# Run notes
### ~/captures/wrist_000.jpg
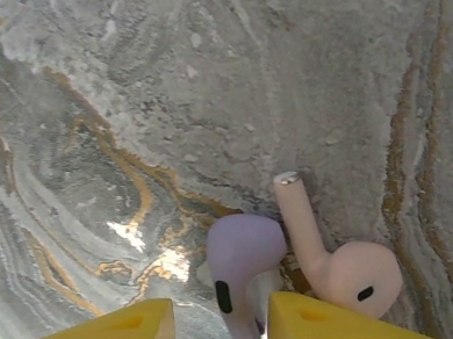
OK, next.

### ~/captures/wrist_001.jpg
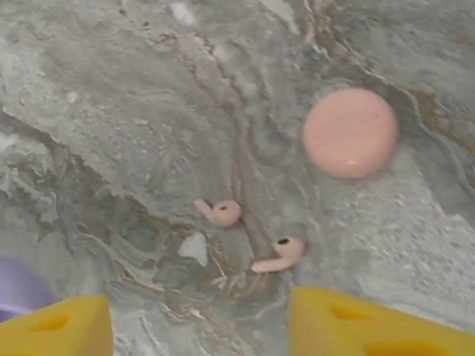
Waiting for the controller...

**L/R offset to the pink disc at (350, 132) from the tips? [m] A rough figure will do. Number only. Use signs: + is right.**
0.08

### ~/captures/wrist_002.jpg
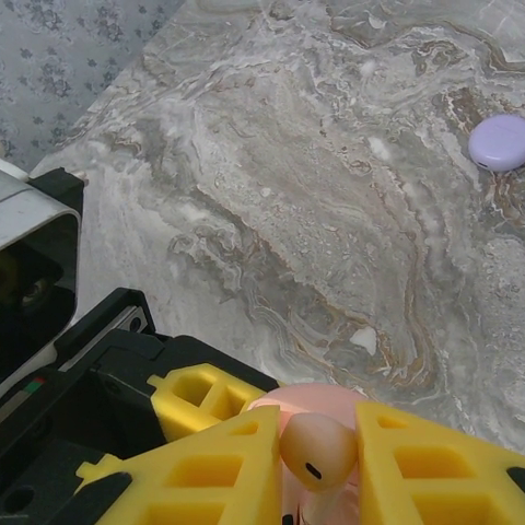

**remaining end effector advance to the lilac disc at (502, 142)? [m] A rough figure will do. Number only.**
0.27

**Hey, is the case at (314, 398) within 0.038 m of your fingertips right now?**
Yes.

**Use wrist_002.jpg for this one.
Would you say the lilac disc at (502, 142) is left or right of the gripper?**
right

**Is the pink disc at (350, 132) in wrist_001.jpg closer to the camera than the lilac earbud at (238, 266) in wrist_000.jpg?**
No.

